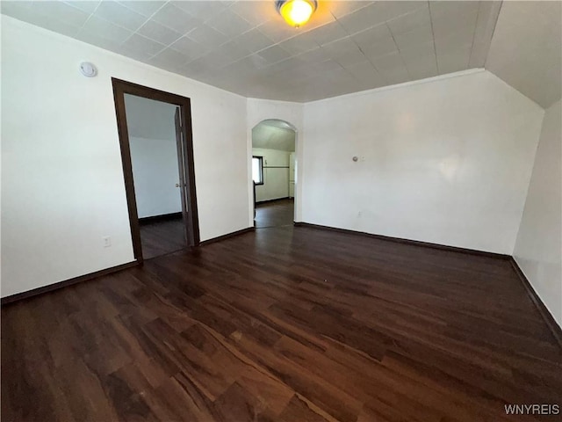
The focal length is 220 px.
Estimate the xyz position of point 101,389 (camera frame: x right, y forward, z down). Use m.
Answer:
(-1.05, 1.31, 1.04)

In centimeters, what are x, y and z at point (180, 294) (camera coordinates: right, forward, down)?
(-102, 228, 85)

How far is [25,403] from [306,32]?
332 centimetres

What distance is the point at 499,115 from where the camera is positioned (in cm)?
291

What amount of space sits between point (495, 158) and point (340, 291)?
9.22 ft

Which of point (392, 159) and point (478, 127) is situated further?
point (392, 159)

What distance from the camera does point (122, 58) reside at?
261 centimetres

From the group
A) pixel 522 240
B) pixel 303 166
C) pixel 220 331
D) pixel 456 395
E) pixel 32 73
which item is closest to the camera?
pixel 456 395

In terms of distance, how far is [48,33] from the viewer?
7.00 feet

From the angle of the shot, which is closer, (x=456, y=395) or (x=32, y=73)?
(x=456, y=395)

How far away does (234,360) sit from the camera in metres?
1.50

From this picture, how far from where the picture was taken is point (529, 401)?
1.23m

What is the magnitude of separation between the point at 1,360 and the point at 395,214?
460 cm

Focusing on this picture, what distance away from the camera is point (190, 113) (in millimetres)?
3359

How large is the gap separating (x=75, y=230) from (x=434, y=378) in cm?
344

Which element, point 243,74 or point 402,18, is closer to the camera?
point 402,18

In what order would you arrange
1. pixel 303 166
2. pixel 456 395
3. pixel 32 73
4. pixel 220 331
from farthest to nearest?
pixel 303 166 → pixel 32 73 → pixel 220 331 → pixel 456 395

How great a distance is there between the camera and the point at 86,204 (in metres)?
2.49

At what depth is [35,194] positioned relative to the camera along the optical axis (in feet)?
7.11

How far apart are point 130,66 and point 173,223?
321 cm

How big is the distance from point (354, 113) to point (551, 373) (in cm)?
385

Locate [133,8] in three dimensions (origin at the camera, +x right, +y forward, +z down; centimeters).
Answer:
(-121, 183, -165)

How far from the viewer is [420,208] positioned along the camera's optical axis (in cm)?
361
